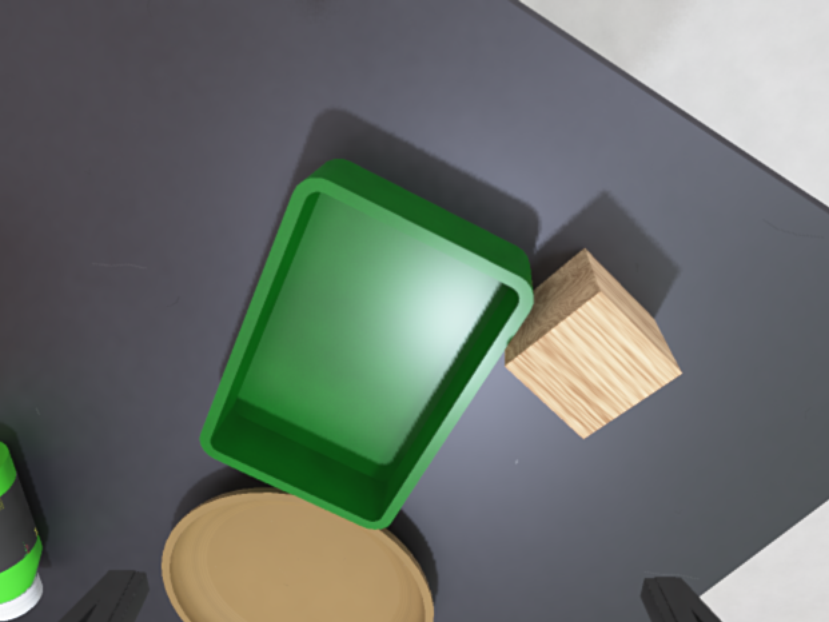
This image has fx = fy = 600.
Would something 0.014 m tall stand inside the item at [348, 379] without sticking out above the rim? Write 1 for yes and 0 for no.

1

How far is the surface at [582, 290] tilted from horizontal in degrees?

90

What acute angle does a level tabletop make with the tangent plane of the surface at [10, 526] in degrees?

78

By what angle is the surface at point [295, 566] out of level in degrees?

0

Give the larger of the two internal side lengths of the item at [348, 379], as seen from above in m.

0.133

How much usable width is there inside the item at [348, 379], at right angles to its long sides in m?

0.085

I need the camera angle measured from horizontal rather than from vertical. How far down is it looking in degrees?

64

